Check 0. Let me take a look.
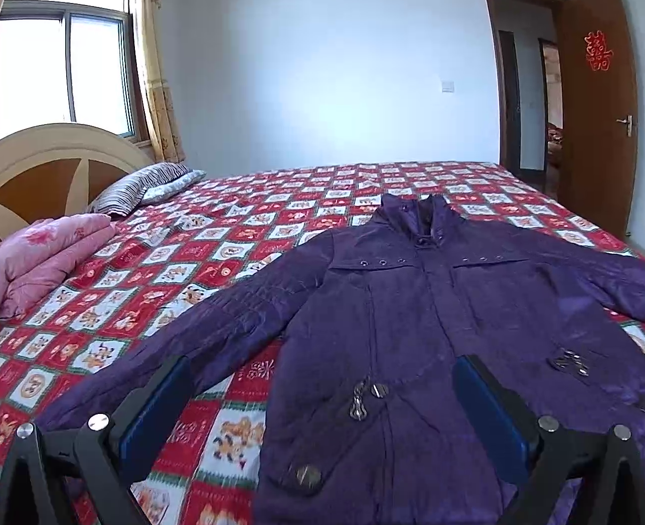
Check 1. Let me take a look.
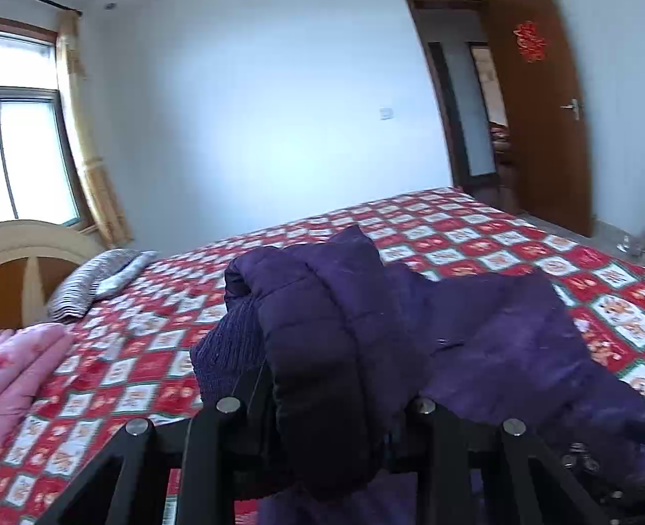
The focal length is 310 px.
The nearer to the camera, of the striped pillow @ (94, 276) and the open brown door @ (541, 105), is the striped pillow.
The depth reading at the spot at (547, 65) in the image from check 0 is 8.8 ft.
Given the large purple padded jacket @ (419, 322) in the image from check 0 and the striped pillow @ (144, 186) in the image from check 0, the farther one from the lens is the striped pillow.
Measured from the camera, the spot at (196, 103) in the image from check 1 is 6.3 ft away.
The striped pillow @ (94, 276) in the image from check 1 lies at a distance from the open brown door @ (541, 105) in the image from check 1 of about 10.0 ft.
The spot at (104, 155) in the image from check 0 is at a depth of 4.2 ft.
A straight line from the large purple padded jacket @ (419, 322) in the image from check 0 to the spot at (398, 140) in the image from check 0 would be 6.9 ft long.
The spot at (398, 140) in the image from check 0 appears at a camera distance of 7.0 ft.
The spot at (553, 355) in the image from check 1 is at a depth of 0.9 ft.
